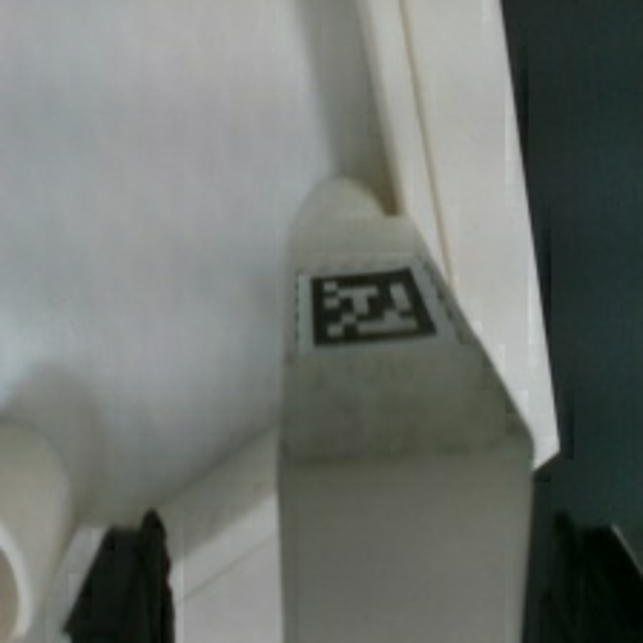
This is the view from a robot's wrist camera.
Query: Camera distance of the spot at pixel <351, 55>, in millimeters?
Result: 130 mm
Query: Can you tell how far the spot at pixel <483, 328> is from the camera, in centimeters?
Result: 12.2 cm
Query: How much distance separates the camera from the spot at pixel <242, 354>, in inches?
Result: 5.8 in
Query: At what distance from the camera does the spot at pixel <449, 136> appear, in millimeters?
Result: 111 mm
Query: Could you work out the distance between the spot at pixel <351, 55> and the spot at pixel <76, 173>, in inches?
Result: 3.2 in
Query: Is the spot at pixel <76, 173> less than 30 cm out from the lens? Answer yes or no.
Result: yes
